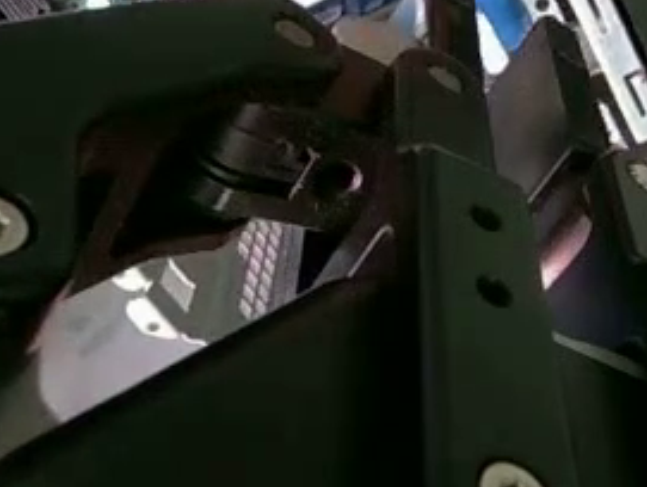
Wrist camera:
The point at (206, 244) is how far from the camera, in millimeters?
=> Along the camera's viewing axis, the point at (206, 244) is 113 millimeters out.
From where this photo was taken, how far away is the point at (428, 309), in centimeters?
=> In this image, the depth of the point at (428, 309) is roughly 8.0 centimeters.
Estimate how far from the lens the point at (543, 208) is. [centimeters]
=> The range from the camera to the point at (543, 208) is 13.0 centimeters.
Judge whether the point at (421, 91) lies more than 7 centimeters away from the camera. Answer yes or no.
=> yes
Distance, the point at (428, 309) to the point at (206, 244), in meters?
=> From the point at (428, 309) to the point at (206, 244) it is 0.040 meters.
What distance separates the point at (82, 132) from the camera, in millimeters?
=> The estimated depth of the point at (82, 132) from the camera is 85 millimeters.
